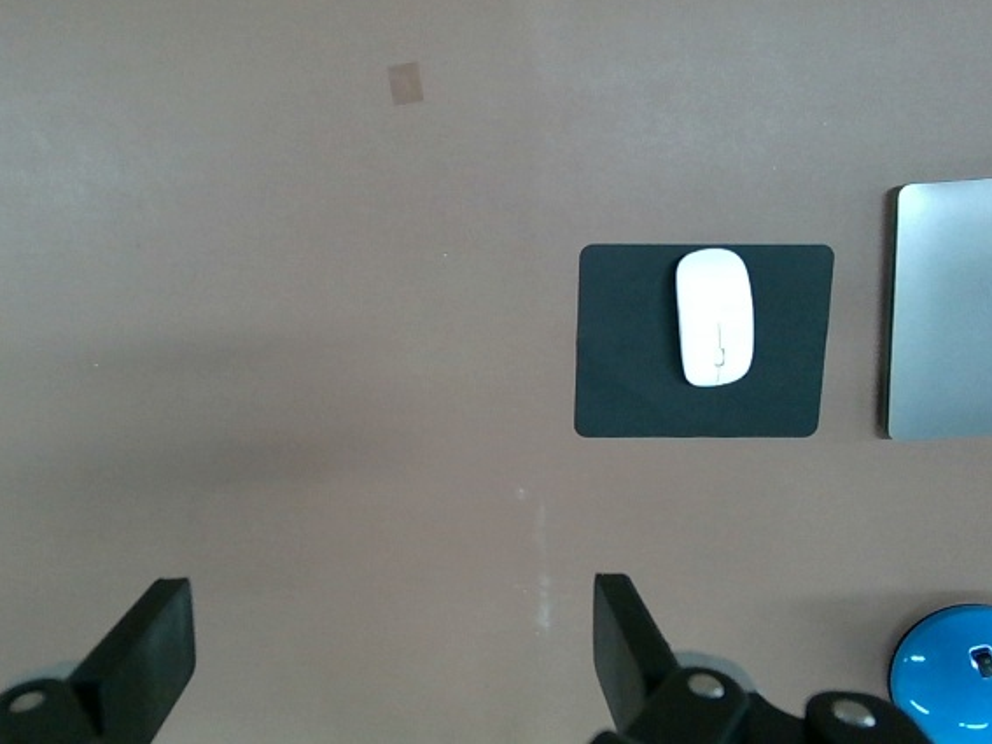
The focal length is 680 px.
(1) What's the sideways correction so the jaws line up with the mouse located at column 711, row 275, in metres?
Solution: 0.225 metres right
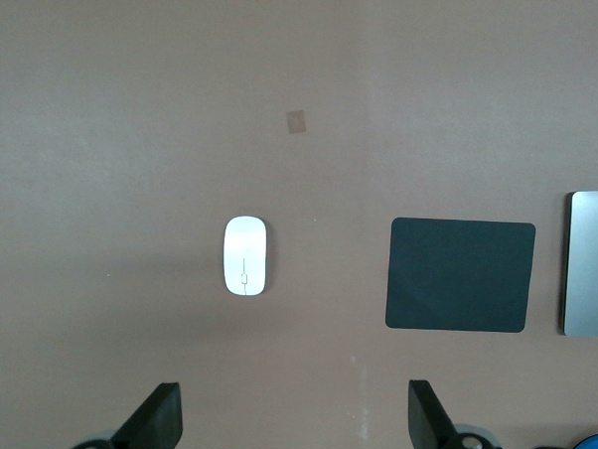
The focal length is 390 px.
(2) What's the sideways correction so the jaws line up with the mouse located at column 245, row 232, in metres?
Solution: 0.094 metres left
